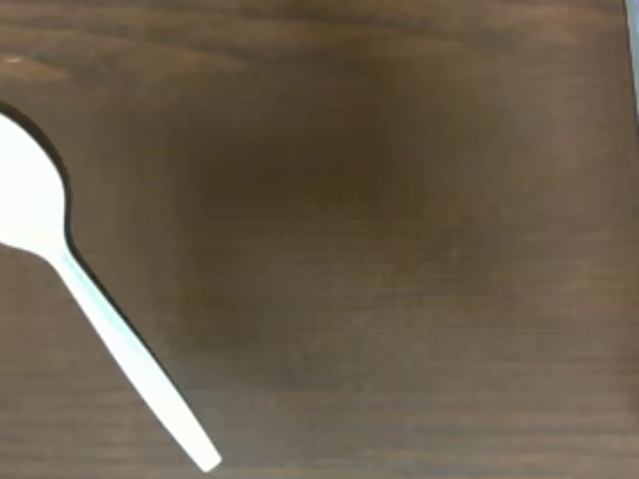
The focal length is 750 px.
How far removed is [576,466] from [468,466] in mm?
40

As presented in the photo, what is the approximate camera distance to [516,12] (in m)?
0.315

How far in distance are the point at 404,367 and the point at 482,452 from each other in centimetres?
4.2

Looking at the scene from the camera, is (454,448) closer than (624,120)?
Yes

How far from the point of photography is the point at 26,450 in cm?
27.1

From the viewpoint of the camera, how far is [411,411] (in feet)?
0.909

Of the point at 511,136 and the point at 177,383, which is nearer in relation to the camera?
the point at 177,383

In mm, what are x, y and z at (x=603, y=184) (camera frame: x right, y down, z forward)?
(111, -21, 299)

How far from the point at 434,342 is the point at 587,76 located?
12.5cm

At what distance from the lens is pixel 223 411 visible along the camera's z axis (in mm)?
276

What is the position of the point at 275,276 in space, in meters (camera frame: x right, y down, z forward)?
(-0.017, 0.015, 0.288)

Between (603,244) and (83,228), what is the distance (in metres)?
0.203

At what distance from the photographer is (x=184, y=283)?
0.287 meters

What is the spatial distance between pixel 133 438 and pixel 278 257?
8.8cm

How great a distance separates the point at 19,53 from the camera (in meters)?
0.308

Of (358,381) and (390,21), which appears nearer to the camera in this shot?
(358,381)

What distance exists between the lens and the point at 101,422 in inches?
10.78

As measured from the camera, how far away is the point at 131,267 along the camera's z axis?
0.288m

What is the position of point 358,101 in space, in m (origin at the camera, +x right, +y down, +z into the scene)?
(0.015, -0.054, 0.305)

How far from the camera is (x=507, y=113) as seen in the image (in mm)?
305
